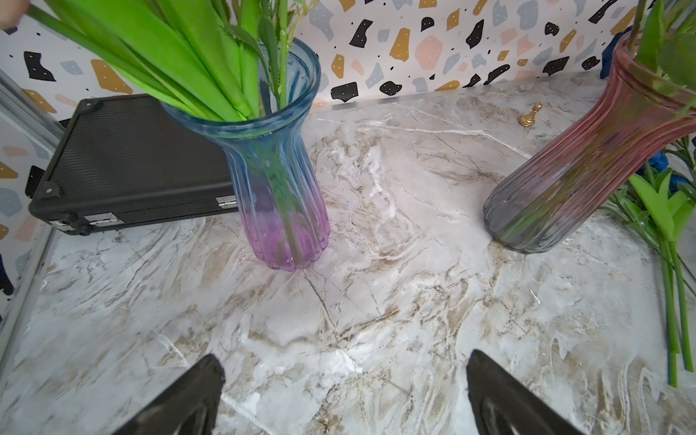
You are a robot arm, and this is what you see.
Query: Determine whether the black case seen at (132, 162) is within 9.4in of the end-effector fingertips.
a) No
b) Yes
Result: a) No
